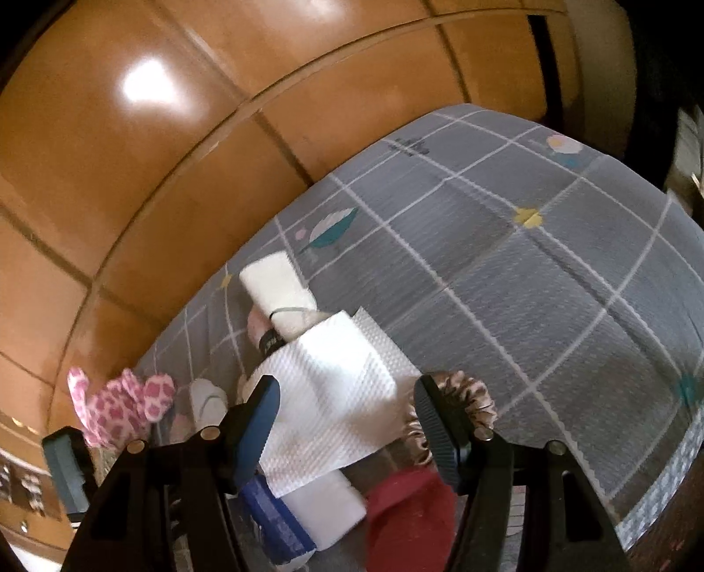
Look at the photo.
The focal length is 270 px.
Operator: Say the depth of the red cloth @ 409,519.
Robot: 121 millimetres.
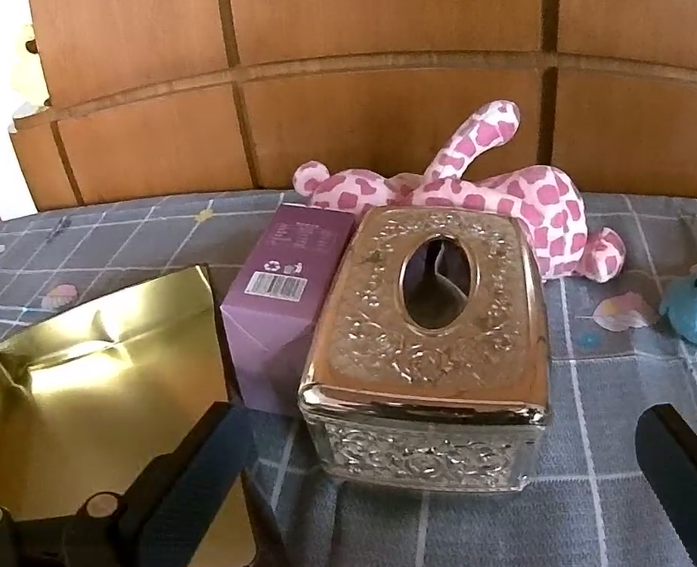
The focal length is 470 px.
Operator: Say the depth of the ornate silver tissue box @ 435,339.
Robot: 225 millimetres.
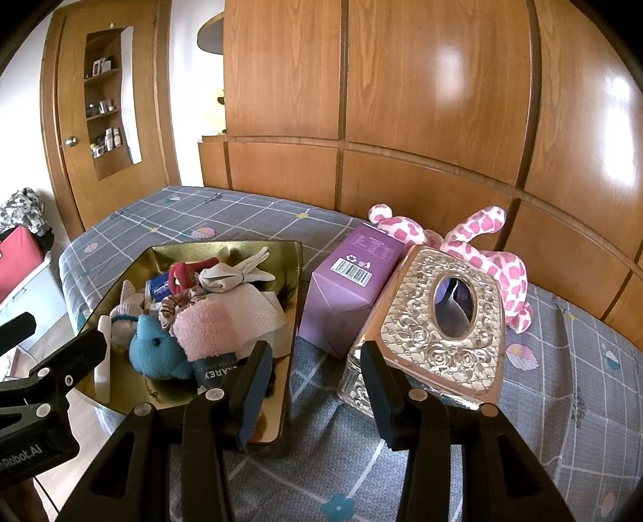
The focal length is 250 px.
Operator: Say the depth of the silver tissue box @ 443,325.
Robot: 172 millimetres.
